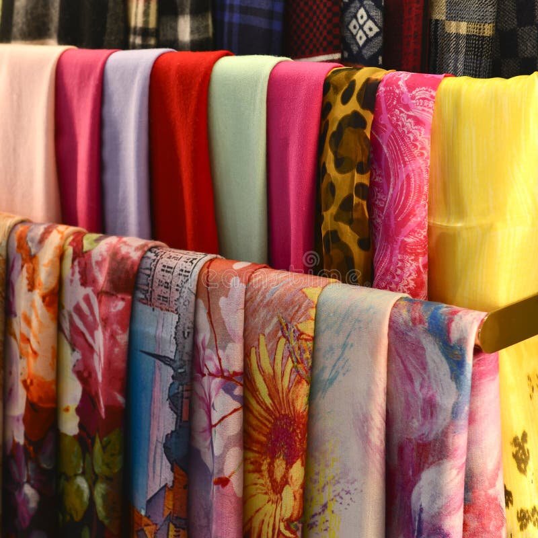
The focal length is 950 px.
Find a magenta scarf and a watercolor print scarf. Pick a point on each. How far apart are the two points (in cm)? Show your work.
Magenta scarf: pixel (401, 181), depth: about 131.1 cm
Watercolor print scarf: pixel (33, 379), depth: about 150.4 cm
Gap across the image: about 63.1 cm
Depth gap = 150.4 - 131.1 = 19.3 cm
Distance = sqrt(gap across the image^2 + depth gap^2) = sqrt(63.1^2 + 19.3^2) = 66.0 cm
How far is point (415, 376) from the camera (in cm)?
122.7
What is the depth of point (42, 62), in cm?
156.1
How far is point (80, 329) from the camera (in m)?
1.489
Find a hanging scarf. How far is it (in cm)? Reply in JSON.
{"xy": [442, 426], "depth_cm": 120.2}
